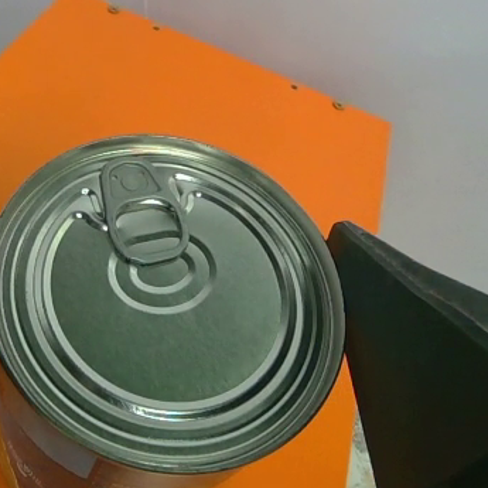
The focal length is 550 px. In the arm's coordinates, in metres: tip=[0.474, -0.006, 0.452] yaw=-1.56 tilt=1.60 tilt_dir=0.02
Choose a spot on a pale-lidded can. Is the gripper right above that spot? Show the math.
Pale-lidded can: pixel (166, 307)
Spot straight below the gripper: (160, 231)
Offset right in the image: about -0.001 m
Offset up in the image: about -0.030 m
Image right, in the arm's axes = (cos(yaw), sin(yaw)) = (cos(-1.56), sin(-1.56)) = (0.011, -1.000)
Image up, in the arm's axes = (-sin(yaw), cos(yaw)) = (1.000, 0.011)
Move = offset right * image right + offset up * image up = -0.001 * (0.011, -1.000) + (-0.030) * (1.000, 0.011) = (-0.030, 0.001) m
Target = tip + move = (0.474, -0.006) + (-0.030, 0.001) = (0.444, -0.005) m
Length of the move = sqrt((-0.030)^2 + 0.001^2) = 0.030 m
Lined up (within 0.02 m)? 0.030 >= 0.02, so no
